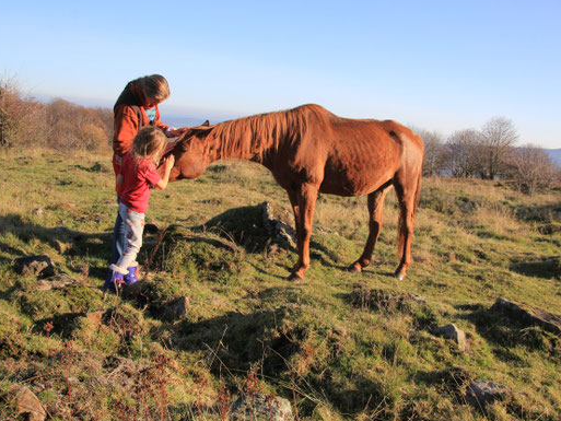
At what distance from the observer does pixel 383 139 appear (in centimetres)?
674

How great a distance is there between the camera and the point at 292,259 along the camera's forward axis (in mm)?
6776

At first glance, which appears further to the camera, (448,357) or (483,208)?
(483,208)

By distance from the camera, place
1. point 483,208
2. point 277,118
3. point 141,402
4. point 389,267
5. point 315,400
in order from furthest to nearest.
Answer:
1. point 483,208
2. point 389,267
3. point 277,118
4. point 315,400
5. point 141,402

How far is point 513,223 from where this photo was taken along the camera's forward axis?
11712mm

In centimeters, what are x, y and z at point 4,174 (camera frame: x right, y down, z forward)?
(-763, -100, 1076)

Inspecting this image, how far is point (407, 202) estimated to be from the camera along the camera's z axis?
718 cm

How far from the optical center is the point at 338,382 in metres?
3.26

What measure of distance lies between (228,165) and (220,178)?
2559mm

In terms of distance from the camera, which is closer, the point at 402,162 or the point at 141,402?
the point at 141,402

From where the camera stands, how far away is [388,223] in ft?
35.1

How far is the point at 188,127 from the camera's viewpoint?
530 centimetres

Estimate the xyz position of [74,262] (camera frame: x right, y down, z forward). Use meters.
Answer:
(-2.80, 0.71, 5.30)

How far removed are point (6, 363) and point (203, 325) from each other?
1.69 meters

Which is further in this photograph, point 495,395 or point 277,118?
point 277,118

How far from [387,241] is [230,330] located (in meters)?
6.21

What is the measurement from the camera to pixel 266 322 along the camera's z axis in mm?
3775

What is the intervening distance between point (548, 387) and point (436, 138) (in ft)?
121

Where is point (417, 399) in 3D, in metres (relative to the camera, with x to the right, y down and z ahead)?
(1.08, 1.50, 3.11)

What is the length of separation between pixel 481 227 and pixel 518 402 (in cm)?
929

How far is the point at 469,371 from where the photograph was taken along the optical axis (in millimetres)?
3527

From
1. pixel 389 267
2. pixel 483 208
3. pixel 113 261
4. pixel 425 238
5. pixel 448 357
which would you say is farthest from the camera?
pixel 483 208

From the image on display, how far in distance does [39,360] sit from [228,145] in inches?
139
